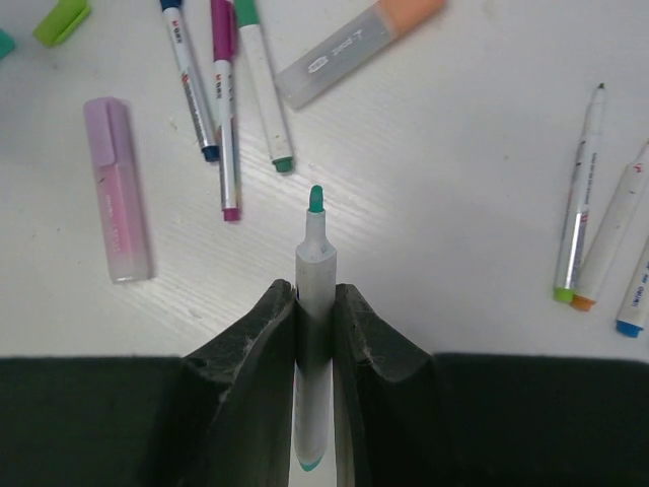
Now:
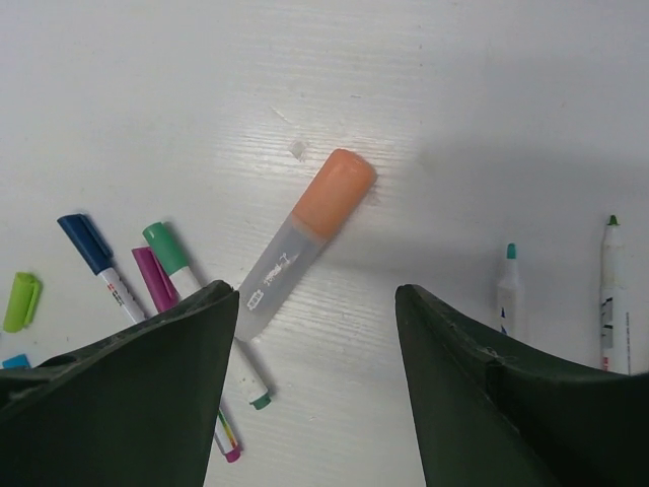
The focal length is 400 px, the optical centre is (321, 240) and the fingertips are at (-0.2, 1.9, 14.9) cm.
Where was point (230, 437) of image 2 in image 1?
[236, 194]
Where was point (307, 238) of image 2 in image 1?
[384, 26]
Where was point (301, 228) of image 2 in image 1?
[382, 15]
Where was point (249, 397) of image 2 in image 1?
[276, 153]
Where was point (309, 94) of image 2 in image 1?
out of view
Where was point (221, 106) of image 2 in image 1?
out of view
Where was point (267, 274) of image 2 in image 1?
[337, 45]
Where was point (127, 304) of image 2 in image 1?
[184, 44]
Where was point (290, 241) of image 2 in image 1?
[368, 24]
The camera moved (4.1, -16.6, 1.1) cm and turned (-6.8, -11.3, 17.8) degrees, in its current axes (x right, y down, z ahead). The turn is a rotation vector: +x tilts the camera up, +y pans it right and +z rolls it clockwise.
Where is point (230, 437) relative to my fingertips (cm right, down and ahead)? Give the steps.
Same point in image 1: (236, 194)
Lens distortion: small
With the camera's turn undone = (236, 194) rotated by (6.8, 11.3, -17.8) degrees = (297, 164)
Parallax in y = 164 − 437 = -273 px
Pixels from centre = 164 − 240 = -76 px
Depth = (focal length × move down − pixels from centre × move ahead) / parallax = (400 × (-16.6) − (-76) × 1.1) / (-273) = (-6640 − (-83.6)) / (-273) = -6556.4 / (-273) = 24.0 cm
Right of the camera ≈ -5.5 cm
Down from the camera ≈ 12.0 cm
From the fingertips = (right, down, depth) − fingertips = (-5.5, 12.0, 24.0) − (-0.2, 1.9, 14.9) = (-5.3, 10.1, 9.1) cm
Between the fingers? no
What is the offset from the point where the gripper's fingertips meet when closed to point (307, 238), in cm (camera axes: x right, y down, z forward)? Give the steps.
Same point in image 1: (384, 26)
Lens distortion: small
With the camera's turn undone = (384, 26) rotated by (6.8, 11.3, -17.8) degrees = (389, -72)
Parallax in y = -72 − 238 = -310 px
Pixels from centre = -72 − 240 = -312 px
Depth = (focal length × move down − pixels from centre × move ahead) / parallax = (400 × (-16.6) − (-312) × 1.1) / (-310) = (-6640 − (-343.2)) / (-310) = -6296.8 / (-310) = 20.3 cm
Right of the camera = (x − centre x) × depth / focal length = (307 − 321) × 20.3 / 400 = -0.7 cm
Down from the camera = (y − centre y) × depth / focal length = (238 − 240) × 20.3 / 400 = -0.1 cm
From the fingertips = (right, down, depth) − fingertips = (-0.7, -0.1, 20.3) − (-0.2, 1.9, 14.9) = (-0.5, -2.0, 5.4) cm
Between the fingers? no
